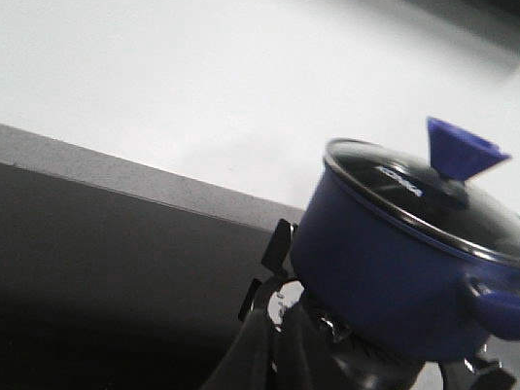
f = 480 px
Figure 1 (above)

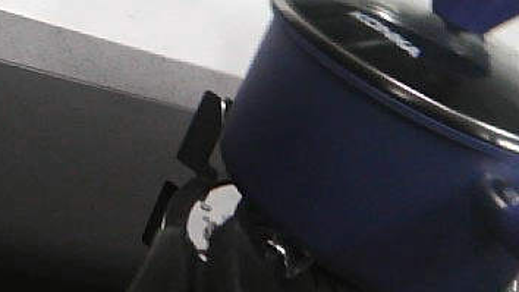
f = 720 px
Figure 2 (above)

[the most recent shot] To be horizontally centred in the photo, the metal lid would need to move left.
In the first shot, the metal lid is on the right.
